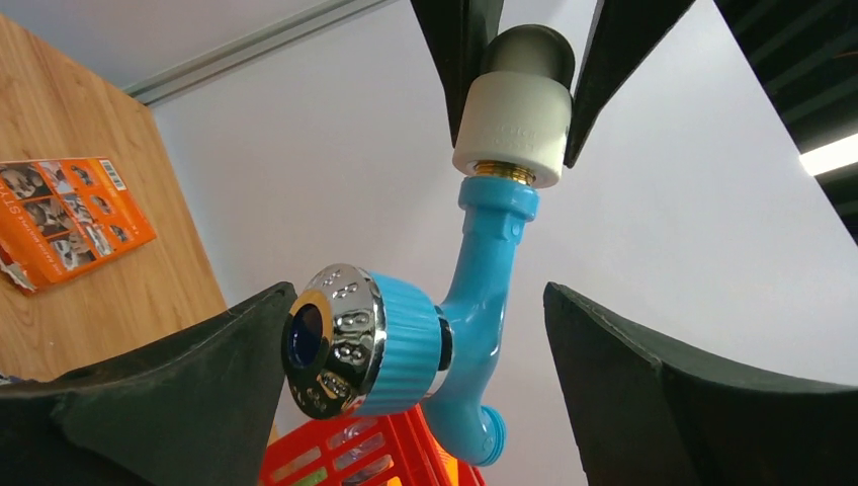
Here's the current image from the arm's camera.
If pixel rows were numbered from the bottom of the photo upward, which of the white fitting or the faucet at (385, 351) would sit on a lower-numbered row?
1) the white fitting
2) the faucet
2
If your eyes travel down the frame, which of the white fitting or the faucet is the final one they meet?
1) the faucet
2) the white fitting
1
